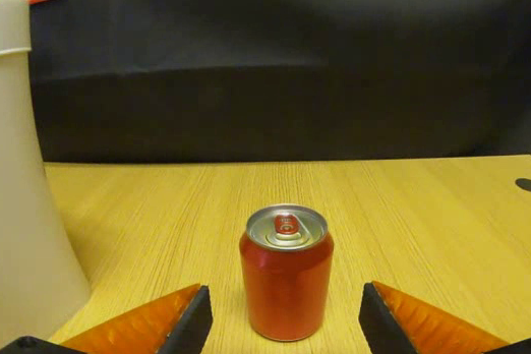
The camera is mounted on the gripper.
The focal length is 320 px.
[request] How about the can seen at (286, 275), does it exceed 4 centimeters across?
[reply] yes
